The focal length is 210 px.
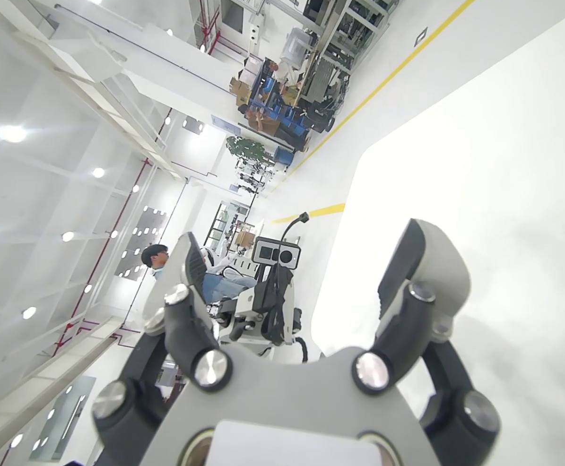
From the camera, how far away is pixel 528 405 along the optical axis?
0.186 meters

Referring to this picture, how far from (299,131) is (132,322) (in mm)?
7204

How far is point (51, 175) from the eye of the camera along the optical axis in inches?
178.89

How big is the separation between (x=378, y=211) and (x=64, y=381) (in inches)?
306.80

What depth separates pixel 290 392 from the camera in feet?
0.192

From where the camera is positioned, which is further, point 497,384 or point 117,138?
point 117,138

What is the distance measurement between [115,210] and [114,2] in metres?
4.964

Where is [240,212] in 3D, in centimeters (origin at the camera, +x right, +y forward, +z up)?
(-135.1, 699.9, 71.0)

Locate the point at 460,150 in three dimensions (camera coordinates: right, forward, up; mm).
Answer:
(307, 336, 143)

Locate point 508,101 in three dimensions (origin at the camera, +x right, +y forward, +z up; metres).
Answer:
(0.341, 0.285, 0.199)

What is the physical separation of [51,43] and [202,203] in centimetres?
435.8

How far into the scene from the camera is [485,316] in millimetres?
237

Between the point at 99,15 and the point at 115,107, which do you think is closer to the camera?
the point at 99,15

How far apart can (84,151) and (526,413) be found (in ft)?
23.926

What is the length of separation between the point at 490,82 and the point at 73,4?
6.501 metres

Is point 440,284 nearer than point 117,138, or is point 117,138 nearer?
point 440,284

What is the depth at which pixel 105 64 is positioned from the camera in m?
3.925

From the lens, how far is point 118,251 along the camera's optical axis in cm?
676.2

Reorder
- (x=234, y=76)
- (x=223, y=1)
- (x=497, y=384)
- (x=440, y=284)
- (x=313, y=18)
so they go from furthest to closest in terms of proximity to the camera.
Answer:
(x=223, y=1), (x=234, y=76), (x=313, y=18), (x=497, y=384), (x=440, y=284)

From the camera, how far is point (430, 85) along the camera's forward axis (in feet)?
4.898

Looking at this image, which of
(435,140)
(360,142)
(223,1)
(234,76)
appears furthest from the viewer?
(223,1)

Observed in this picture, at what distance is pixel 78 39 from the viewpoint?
3.610 meters

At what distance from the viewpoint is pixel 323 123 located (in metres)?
3.557
